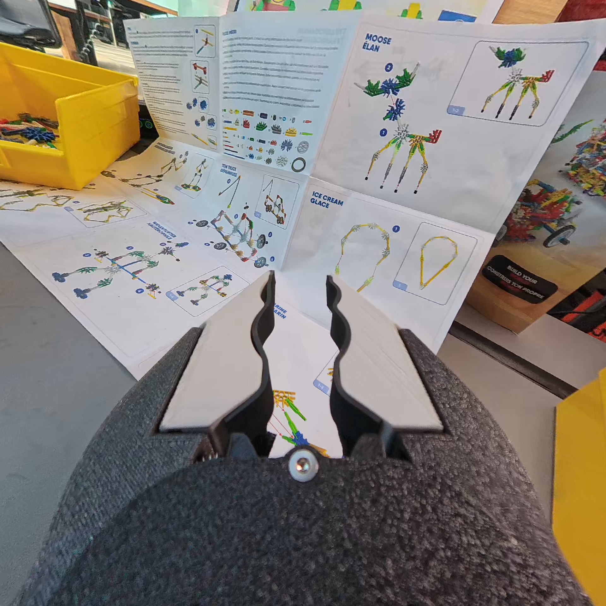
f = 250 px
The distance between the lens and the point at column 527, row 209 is 279 mm.
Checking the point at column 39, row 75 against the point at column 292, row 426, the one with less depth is the point at column 292, row 426.
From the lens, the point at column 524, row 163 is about 203 mm away.
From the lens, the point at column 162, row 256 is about 285 mm away.
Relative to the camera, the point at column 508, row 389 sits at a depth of 257 mm.
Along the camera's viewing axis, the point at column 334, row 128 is 257 mm out.
